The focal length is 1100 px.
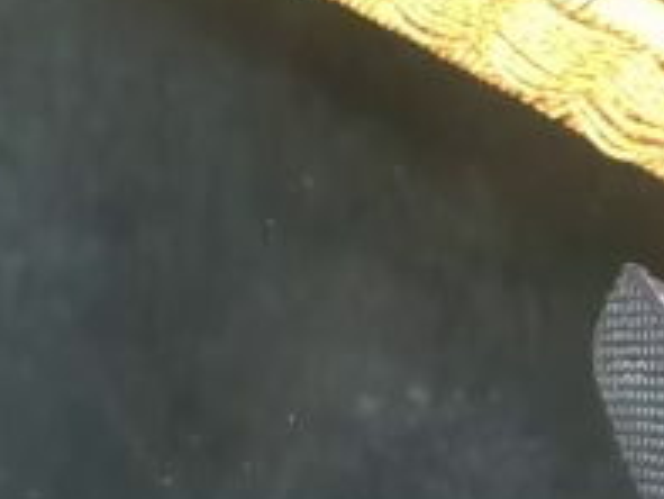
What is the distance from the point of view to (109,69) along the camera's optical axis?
293 mm

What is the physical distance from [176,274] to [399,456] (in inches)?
2.86

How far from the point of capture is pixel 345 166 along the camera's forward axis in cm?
29.0

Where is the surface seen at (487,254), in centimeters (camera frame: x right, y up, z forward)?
(3.7, -0.2, 28.7)

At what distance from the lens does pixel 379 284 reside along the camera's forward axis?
28.5cm

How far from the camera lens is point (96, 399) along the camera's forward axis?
0.28 meters

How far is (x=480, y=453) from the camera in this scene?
278 millimetres

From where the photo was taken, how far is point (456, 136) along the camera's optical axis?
292mm

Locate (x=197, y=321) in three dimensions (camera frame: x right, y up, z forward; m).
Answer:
(-0.035, -0.019, 0.281)

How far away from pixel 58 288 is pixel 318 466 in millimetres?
82

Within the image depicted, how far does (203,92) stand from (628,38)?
108 millimetres

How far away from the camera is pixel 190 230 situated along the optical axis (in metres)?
0.29

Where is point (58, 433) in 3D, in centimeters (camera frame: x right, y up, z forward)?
(-7.1, -4.7, 27.5)

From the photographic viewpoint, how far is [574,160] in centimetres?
29.2

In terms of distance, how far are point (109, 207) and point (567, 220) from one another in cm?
11.5

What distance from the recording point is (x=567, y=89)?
274 mm

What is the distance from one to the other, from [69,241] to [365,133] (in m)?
0.08

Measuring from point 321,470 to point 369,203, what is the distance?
69 mm
